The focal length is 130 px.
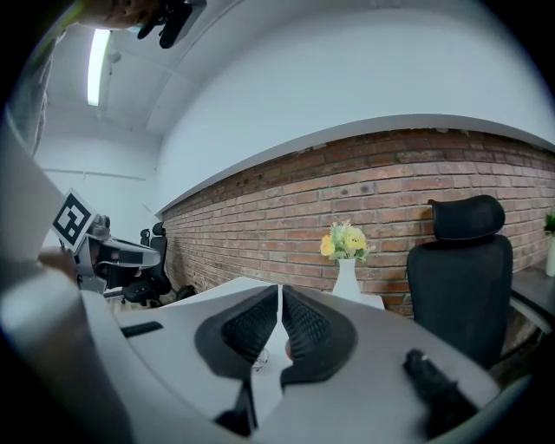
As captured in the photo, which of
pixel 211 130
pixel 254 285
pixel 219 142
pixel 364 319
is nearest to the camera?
pixel 364 319

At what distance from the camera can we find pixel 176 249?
159.1 centimetres

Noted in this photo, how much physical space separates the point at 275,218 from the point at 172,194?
1.43 m

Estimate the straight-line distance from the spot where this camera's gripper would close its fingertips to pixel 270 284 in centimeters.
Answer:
68.4

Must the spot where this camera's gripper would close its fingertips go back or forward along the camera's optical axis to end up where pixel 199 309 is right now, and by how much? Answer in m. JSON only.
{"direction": "back", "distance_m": 0.043}

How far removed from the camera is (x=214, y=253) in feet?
3.36

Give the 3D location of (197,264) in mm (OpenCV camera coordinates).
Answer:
(-862, 457, 1218)

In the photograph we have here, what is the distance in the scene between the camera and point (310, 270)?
605mm

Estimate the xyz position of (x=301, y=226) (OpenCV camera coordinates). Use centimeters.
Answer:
(10.9, 2.5, 63.0)

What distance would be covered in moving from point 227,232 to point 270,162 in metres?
0.57

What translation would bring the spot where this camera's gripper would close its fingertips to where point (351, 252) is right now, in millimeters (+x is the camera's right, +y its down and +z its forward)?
(235, 45, 269)

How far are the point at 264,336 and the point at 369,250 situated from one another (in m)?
0.44

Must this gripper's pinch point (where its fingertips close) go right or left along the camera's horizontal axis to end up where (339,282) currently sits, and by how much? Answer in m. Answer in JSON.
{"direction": "right", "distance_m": 0.216}

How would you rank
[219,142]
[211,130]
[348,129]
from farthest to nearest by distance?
[211,130] → [219,142] → [348,129]

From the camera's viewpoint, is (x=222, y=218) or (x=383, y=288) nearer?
(x=383, y=288)

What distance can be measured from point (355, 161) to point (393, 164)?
160 mm

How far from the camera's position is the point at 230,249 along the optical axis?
0.91m

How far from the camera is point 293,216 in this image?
65.1 centimetres

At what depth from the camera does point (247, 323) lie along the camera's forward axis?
68 mm

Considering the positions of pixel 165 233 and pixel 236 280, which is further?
pixel 165 233

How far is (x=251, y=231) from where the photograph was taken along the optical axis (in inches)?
31.52

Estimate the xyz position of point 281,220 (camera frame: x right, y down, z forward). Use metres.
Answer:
(0.013, -0.005, 0.688)

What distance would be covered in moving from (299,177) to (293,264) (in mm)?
445

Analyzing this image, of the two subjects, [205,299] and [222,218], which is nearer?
[205,299]

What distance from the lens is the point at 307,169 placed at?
610 millimetres

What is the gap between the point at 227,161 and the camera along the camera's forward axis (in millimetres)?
709

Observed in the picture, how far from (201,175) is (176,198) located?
2.032ft
